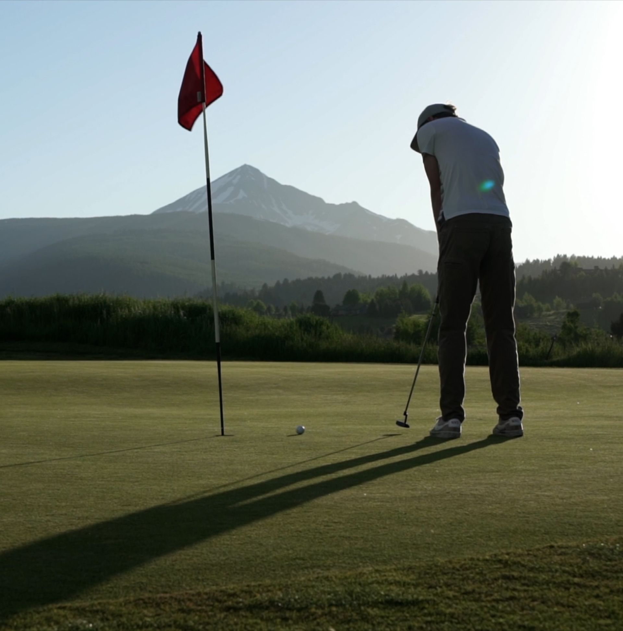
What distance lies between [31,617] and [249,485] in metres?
1.69

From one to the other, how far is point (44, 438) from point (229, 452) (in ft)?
4.70

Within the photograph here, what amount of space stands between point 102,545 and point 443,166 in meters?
3.82

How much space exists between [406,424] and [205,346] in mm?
14538

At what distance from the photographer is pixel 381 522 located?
124 inches

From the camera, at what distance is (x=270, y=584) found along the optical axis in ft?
8.00

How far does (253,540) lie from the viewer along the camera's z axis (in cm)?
289

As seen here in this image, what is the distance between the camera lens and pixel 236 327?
2167cm

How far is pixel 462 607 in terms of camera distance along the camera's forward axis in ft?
7.50

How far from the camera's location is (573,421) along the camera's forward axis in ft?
22.0

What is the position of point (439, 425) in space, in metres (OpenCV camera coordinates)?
(0.81, 0.70, 5.75)

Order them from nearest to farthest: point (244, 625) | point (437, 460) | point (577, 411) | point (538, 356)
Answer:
1. point (244, 625)
2. point (437, 460)
3. point (577, 411)
4. point (538, 356)

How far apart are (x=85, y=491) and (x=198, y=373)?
8.20 meters

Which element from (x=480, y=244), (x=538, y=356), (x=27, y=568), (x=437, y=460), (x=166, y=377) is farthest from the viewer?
(x=538, y=356)

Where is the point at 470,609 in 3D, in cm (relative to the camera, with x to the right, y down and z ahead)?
(40, 74, 227)

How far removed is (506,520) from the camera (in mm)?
3123

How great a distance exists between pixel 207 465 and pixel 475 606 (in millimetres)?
2412

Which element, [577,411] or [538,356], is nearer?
[577,411]

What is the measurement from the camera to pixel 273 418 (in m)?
7.45

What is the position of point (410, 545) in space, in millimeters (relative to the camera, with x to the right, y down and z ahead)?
(308, 715, 2812)

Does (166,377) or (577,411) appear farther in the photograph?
(166,377)

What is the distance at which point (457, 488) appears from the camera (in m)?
3.72

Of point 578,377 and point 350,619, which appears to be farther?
point 578,377
